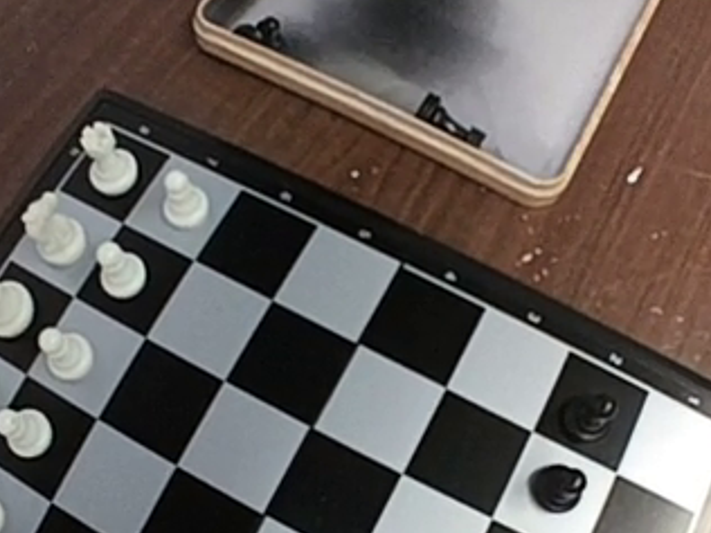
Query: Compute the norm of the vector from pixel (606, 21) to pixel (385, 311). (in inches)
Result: 7.1in
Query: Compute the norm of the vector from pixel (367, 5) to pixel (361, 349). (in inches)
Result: 6.4in
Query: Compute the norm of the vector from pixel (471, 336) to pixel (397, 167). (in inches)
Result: 3.1in
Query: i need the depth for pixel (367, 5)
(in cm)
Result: 32.4cm
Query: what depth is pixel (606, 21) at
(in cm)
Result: 32.5cm
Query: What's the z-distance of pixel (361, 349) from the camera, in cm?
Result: 24.6cm
